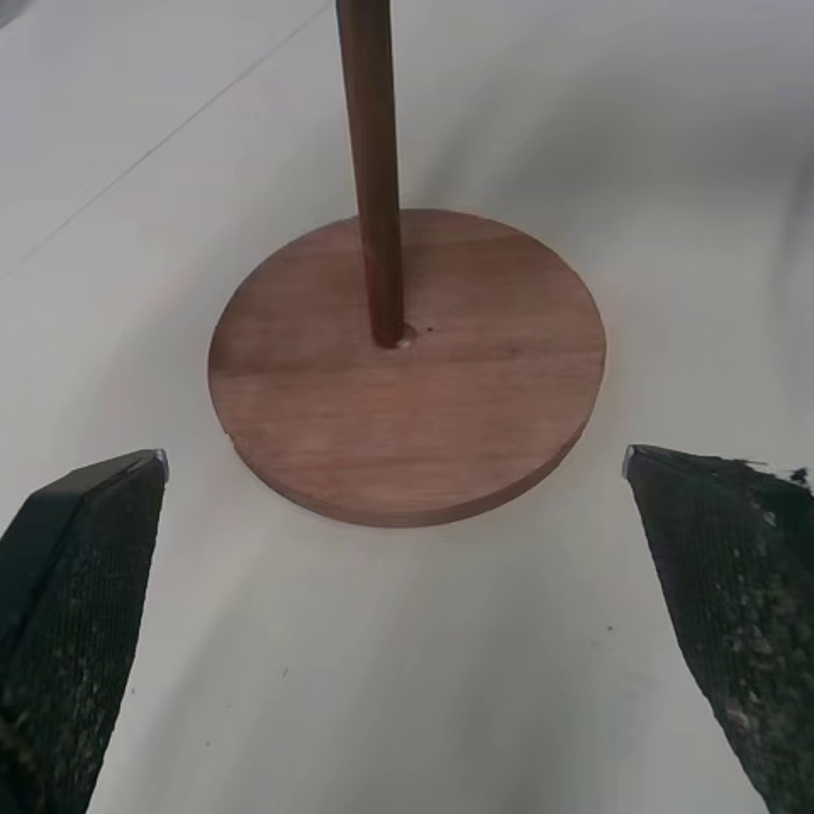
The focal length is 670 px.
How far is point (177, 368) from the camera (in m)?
0.25
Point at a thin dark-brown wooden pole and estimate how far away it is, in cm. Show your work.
Location: (382, 182)
Endpoints: (355, 174), (398, 171)
Size in pixels = sqrt((398 - 355)^2 + (174 - 171)^2) = 43 px
Real size ≈ 1.1 cm
Distance = focal length * real size / size in pixels = 670 * 1.1 / 43 = 17.1 cm
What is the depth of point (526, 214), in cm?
27.4
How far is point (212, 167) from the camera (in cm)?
32.8
